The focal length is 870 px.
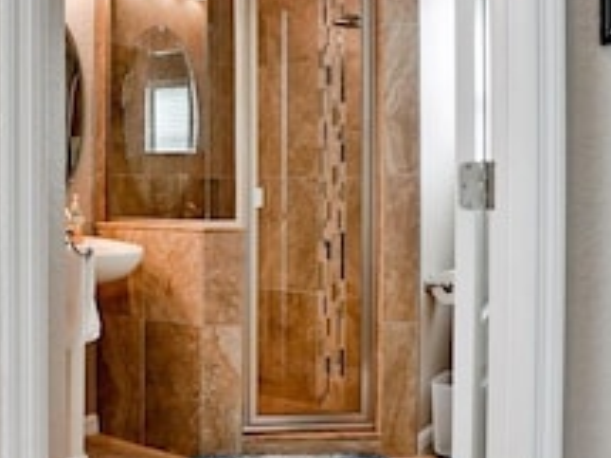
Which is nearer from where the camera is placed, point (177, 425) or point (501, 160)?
point (501, 160)

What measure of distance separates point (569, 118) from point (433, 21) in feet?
7.94

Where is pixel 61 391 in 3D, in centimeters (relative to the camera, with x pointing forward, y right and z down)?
(271, -78, 52)

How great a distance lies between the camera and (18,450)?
1.50 m

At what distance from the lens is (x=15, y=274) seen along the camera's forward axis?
59.0 inches

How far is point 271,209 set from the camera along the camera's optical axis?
3741 mm

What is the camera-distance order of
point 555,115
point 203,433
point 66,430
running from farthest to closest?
point 203,433, point 66,430, point 555,115

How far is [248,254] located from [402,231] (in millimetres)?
625

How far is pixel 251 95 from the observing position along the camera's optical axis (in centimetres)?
371

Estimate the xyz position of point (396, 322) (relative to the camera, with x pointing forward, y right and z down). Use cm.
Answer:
(370, 34, 38)

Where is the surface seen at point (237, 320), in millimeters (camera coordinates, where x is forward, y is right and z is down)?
(3620, -297, 372)

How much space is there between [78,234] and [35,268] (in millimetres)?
1849

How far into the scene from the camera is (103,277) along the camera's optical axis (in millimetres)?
3285

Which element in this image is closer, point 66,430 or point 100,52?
point 66,430

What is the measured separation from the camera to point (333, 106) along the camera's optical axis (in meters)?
3.76

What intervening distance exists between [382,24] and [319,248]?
962 millimetres

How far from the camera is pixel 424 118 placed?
3692 mm

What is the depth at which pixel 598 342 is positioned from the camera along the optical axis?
4.52ft

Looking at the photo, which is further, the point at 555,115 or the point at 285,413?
the point at 285,413

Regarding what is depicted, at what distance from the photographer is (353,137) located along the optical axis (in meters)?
3.75

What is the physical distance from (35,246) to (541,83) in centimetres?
87

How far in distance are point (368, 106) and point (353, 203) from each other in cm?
41

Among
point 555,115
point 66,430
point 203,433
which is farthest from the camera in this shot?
point 203,433
